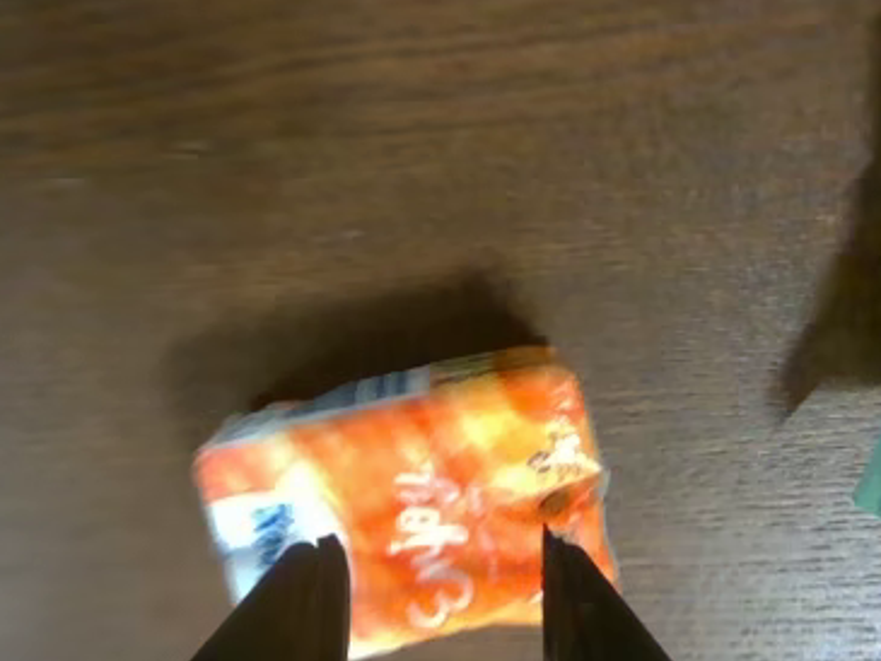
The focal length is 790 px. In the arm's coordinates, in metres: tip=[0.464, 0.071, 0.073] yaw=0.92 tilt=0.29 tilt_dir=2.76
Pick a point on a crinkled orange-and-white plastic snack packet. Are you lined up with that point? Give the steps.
Crinkled orange-and-white plastic snack packet: at (426, 464)
Going straight down, the gripper lands at: (445, 448)
Offset right in the image ~ -0.004 m
Offset up in the image ~ -0.003 m
Image right, in the arm's axes = (cos(yaw), sin(yaw)) = (cos(0.92), sin(0.92)) = (0.606, 0.796)
Image up, in the arm's axes = (-sin(yaw), cos(yaw)) = (-0.796, 0.606)
Move = offset right * image right + offset up * image up = -0.004 * (0.606, 0.796) + (-0.003) * (-0.796, 0.606) = (0.000, -0.005) m
Goal = tip + move = (0.464, 0.071) + (0.000, -0.005) = (0.464, 0.066) m
Distance to move = sqrt(0.000**2 + (-0.005)**2) = 0.005 m
Lined up (within 0.02 m)? 0.005 < 0.02, so yes
